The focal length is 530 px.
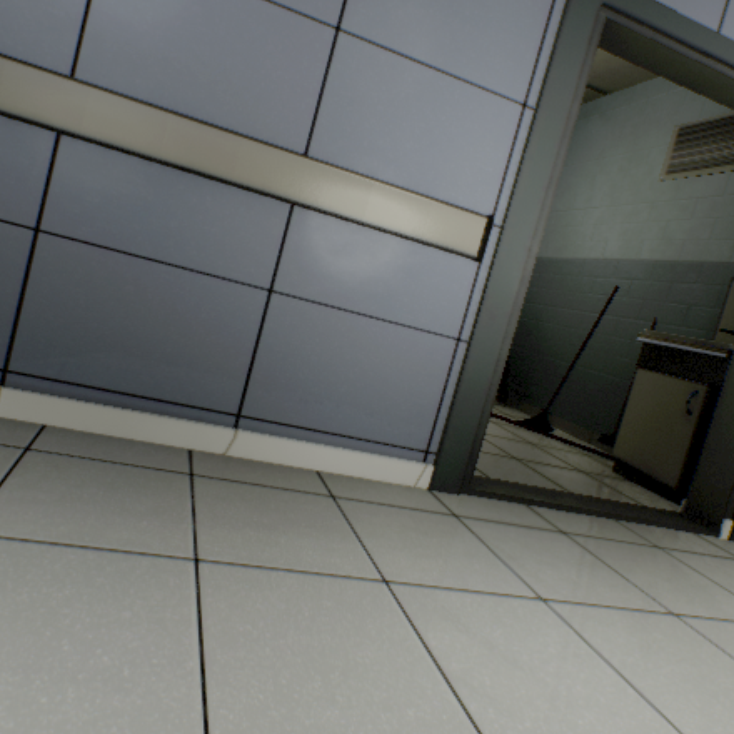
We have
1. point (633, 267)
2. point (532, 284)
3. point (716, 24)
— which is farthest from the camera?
point (532, 284)

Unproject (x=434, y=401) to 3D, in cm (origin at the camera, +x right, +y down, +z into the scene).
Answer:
(26, 13, 229)

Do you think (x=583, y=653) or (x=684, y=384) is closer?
(x=583, y=653)

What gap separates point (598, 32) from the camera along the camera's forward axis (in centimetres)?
217

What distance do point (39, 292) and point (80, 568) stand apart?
1.01 m

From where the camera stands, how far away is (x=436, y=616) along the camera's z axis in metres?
1.39

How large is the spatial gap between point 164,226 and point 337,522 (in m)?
1.16

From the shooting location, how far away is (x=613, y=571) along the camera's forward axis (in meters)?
2.06

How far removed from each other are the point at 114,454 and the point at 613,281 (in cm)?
452

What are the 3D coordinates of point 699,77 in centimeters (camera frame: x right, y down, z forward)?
(150, -133, 249)

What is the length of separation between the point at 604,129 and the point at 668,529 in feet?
13.5

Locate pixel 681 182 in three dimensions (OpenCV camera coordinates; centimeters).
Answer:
(250, -151, 447)

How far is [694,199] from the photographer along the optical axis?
171 inches

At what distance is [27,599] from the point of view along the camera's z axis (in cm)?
98

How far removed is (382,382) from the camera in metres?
2.19

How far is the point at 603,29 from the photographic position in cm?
226

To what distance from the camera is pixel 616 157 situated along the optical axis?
5151 mm

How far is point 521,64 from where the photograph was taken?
2.10 metres

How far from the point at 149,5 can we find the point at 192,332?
43.8 inches

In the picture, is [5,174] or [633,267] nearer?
[5,174]

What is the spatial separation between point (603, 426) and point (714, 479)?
1729 mm

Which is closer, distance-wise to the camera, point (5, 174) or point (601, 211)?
point (5, 174)

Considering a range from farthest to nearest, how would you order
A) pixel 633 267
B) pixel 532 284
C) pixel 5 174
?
pixel 532 284, pixel 633 267, pixel 5 174
